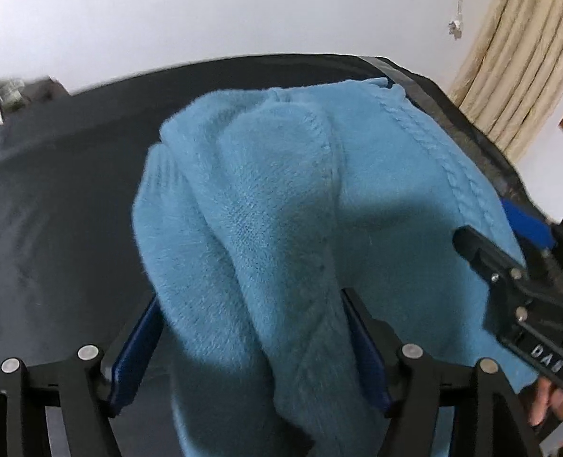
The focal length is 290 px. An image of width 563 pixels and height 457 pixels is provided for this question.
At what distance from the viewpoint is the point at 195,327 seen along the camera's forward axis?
78 millimetres

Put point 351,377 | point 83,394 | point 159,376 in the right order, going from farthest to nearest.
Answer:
point 159,376 > point 351,377 > point 83,394

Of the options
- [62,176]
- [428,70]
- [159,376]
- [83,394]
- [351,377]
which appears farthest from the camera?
[428,70]

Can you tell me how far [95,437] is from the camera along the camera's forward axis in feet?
0.136

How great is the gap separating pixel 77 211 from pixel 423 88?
21.16 inches

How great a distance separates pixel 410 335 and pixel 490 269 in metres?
0.051

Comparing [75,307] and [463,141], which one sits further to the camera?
[463,141]

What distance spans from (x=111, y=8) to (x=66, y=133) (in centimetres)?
62.3

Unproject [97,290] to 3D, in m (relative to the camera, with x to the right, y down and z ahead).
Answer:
(-0.124, 0.043, 0.172)

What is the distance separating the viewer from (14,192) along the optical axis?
19.6cm

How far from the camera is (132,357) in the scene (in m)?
0.071

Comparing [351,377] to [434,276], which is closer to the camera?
[351,377]

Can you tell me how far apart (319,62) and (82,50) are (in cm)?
71.2

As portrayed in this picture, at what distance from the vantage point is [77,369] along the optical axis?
2.24 inches

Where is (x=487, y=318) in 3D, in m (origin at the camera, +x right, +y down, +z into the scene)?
(0.103, 0.044, 0.117)

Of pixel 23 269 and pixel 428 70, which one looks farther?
pixel 428 70

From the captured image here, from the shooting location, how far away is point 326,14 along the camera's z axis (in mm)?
732

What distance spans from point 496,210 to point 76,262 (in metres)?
0.275

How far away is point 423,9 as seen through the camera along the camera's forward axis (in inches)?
28.82

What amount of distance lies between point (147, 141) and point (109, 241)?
0.113 meters

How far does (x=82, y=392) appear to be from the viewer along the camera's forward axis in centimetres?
5.1

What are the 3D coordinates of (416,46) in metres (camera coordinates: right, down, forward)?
(0.511, -0.653, 0.857)

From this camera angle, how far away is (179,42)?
70.5cm
